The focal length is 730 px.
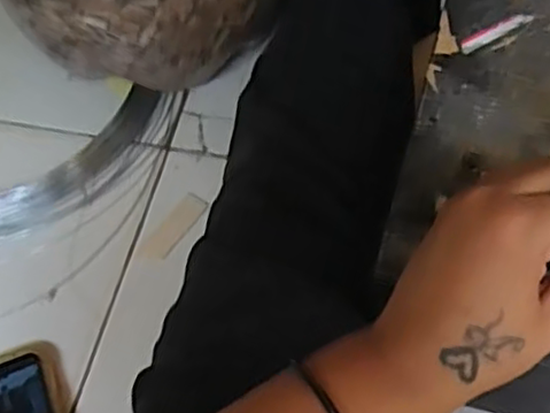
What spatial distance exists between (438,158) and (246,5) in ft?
0.875

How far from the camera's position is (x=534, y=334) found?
0.268m

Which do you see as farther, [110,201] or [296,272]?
[110,201]

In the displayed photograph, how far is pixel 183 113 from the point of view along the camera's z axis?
0.637 metres

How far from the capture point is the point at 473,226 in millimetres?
268

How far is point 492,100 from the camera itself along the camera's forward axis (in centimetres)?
36.4

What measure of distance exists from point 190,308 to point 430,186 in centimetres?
16.3

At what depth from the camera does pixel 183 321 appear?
0.426 metres

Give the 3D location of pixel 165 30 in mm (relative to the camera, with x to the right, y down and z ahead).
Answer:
(-79, -128, 543)

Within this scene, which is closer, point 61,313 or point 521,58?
point 521,58

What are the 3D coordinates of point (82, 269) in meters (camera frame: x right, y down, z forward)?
(-0.148, 0.049, 0.575)

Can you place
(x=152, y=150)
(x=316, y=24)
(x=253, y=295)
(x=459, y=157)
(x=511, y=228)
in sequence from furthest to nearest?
(x=152, y=150)
(x=316, y=24)
(x=253, y=295)
(x=459, y=157)
(x=511, y=228)

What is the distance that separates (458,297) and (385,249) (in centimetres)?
7.1

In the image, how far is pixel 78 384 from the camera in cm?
53.2

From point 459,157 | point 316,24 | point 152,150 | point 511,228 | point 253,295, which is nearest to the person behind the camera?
point 511,228

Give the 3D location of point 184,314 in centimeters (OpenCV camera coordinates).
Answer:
(-5.2, 6.3, 42.8)

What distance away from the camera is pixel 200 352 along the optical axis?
40.4cm

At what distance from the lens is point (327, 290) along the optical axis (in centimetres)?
41.2

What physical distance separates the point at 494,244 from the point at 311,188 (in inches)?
8.25

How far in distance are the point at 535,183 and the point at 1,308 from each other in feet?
1.401

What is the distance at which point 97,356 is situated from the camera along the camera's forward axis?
54.6 cm

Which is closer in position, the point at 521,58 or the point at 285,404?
the point at 285,404

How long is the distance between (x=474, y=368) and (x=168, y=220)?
0.368m
